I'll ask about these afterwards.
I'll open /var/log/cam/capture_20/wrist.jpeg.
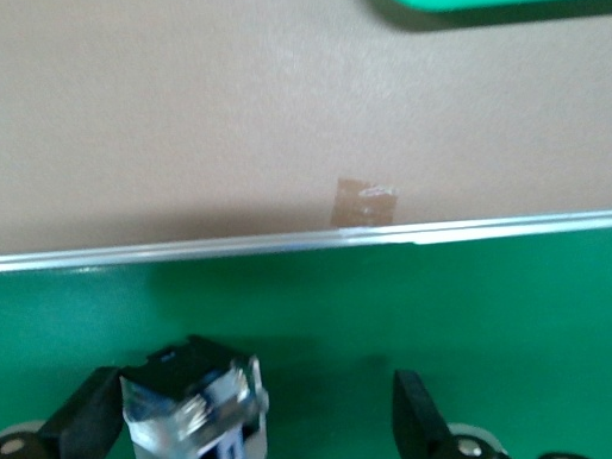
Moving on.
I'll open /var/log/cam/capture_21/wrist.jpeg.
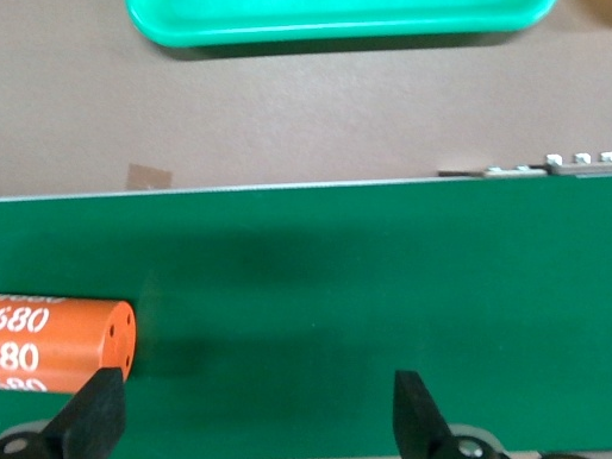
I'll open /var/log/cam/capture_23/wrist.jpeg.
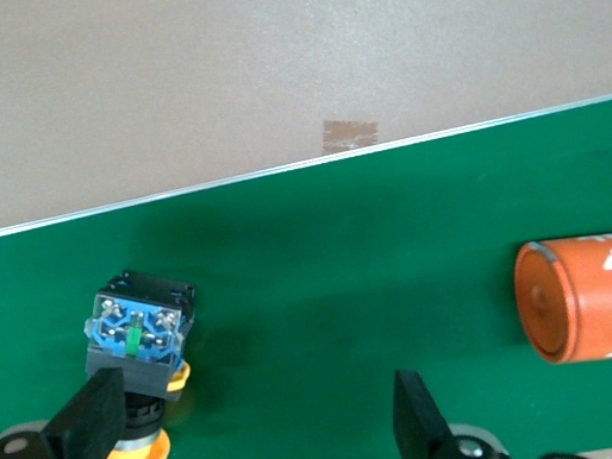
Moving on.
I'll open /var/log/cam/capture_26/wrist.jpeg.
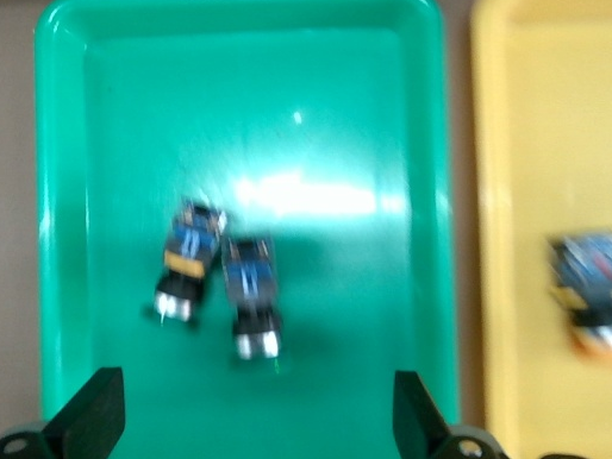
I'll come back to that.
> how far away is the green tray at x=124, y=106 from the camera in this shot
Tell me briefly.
Roughly 30.0 centimetres from the viewpoint.
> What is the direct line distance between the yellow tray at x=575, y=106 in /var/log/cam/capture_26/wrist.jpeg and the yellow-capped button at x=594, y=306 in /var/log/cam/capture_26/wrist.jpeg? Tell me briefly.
Just about 13.0 centimetres.
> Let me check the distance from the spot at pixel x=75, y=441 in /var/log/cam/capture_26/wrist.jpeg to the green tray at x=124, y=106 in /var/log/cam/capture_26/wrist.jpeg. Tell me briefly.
Around 23.6 centimetres, point to point.
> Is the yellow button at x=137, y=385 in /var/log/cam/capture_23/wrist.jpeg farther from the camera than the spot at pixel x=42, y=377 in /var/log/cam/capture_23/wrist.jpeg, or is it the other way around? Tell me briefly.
the spot at pixel x=42, y=377 in /var/log/cam/capture_23/wrist.jpeg
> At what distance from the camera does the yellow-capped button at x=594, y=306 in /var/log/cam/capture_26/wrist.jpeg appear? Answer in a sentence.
The yellow-capped button at x=594, y=306 in /var/log/cam/capture_26/wrist.jpeg sits about 28.7 centimetres away.
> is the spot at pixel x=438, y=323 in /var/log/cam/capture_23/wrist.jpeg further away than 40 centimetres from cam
No
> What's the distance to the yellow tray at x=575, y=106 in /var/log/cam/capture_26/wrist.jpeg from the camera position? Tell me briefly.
Somewhere near 30.5 centimetres.
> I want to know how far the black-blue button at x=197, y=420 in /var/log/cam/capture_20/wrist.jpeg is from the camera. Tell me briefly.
Maybe 13.2 centimetres.
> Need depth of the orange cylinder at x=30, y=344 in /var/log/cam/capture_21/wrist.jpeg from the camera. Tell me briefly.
Estimated at 19.9 centimetres.
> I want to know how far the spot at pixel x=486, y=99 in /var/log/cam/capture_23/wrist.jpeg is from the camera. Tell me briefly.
24.2 centimetres from the camera.
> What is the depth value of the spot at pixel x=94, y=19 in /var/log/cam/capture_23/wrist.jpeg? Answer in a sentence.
Its depth is about 23.9 centimetres.
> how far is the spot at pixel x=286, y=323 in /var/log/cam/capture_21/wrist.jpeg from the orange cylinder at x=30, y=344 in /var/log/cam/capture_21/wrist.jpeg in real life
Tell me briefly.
11.8 centimetres
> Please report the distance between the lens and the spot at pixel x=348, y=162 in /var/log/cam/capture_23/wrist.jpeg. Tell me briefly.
Looks like 18.0 centimetres.
